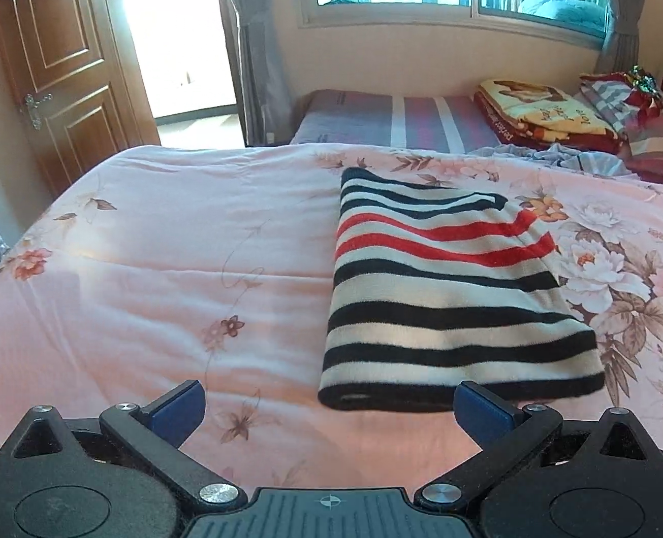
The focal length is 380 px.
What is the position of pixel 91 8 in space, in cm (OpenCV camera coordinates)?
(-130.1, -145.6, 140.0)

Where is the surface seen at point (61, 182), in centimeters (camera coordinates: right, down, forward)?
(-135.3, -45.6, 152.8)

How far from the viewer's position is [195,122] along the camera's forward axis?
10.515 ft

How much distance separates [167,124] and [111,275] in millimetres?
3431

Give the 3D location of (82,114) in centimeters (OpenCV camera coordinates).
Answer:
(-130.1, -83.2, 156.5)

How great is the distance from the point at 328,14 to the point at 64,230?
5.538ft

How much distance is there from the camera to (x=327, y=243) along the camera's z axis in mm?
414

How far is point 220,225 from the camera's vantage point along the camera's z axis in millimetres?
450

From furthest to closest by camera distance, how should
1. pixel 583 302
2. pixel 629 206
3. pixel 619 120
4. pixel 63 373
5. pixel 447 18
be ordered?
pixel 447 18, pixel 619 120, pixel 629 206, pixel 583 302, pixel 63 373

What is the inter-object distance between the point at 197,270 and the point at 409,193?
0.859 ft

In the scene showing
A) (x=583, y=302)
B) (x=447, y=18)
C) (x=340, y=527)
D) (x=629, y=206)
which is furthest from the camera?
(x=447, y=18)

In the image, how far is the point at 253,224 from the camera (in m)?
0.45

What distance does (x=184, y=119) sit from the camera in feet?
10.56

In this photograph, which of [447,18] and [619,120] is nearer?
[619,120]

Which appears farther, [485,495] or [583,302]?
[583,302]

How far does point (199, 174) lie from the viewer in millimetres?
554

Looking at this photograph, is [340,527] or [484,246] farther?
[484,246]

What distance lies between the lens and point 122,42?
1.73m

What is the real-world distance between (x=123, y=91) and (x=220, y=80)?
132.1cm

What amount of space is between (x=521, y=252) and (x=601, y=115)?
1.47 m

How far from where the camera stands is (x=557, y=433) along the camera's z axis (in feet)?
0.26

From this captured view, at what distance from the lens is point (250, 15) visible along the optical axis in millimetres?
1461

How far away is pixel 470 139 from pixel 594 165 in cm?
48.2
